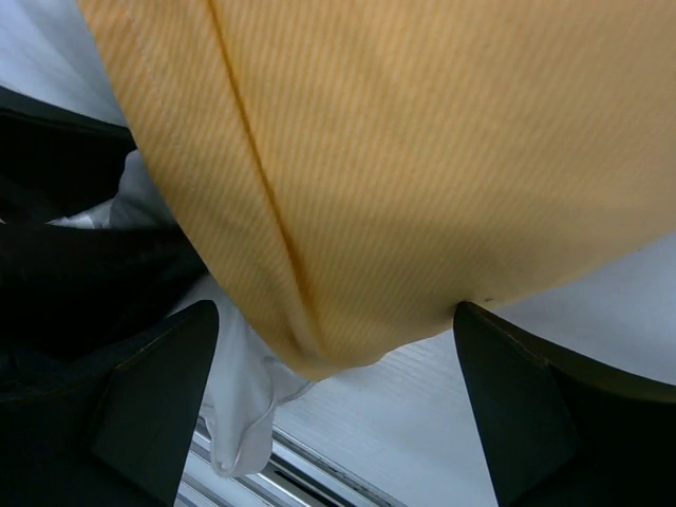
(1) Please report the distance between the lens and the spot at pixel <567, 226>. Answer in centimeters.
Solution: 12.0 cm
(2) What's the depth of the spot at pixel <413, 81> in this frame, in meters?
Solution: 0.097 m
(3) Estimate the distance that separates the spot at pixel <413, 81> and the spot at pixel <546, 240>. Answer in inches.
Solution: 2.5 in
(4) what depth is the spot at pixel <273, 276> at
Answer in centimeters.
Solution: 13.1 cm
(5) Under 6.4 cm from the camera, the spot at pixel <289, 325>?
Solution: no
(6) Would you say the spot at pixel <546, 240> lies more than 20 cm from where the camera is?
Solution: no
